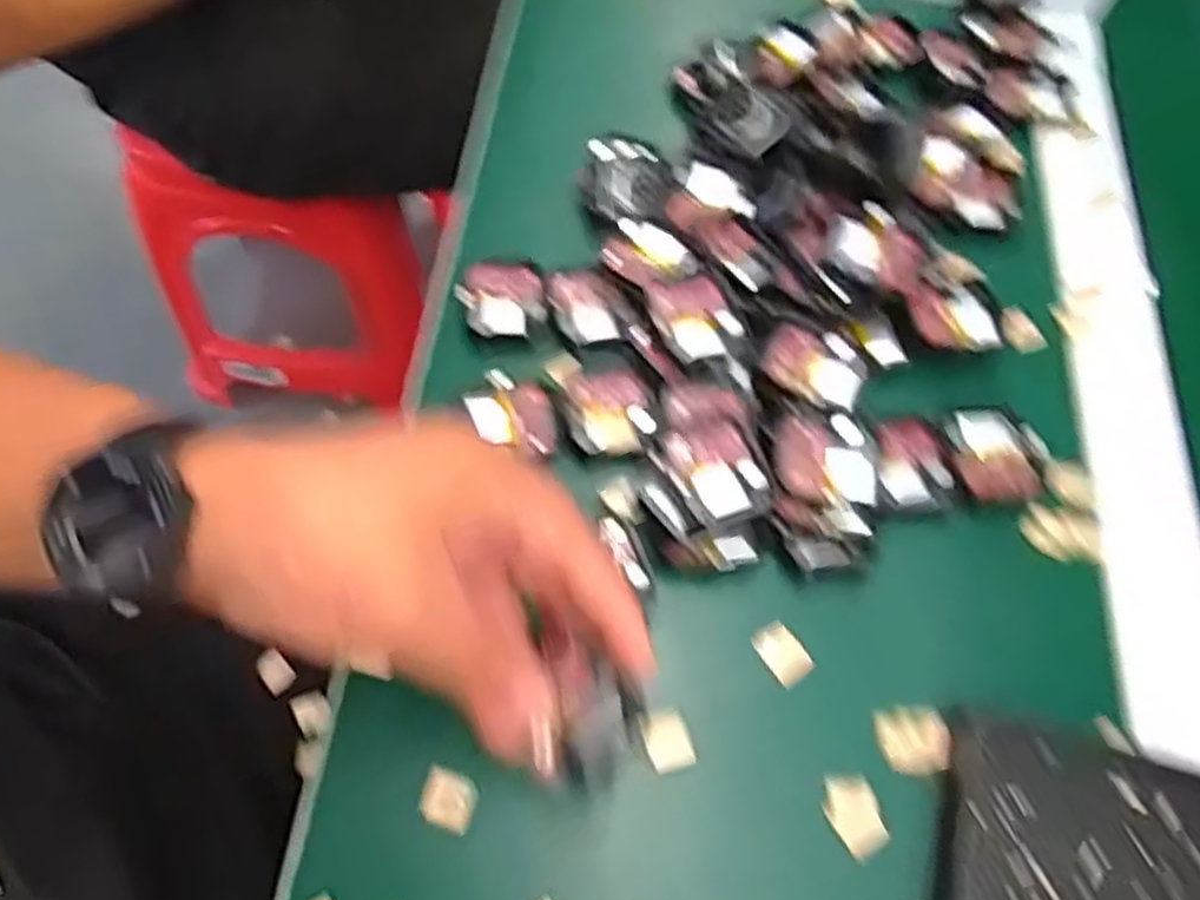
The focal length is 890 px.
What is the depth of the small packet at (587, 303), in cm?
41.8
